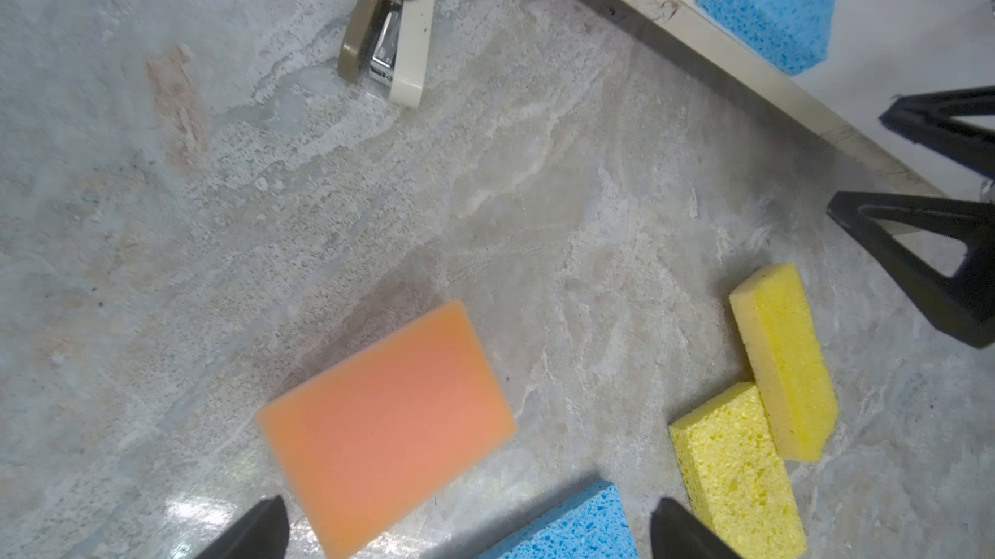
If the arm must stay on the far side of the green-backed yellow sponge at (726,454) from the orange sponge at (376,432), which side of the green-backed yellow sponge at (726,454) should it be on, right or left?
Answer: Right.
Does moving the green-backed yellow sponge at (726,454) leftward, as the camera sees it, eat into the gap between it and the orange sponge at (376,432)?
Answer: Yes.
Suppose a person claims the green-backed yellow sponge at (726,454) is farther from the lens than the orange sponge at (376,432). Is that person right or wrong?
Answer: Right.
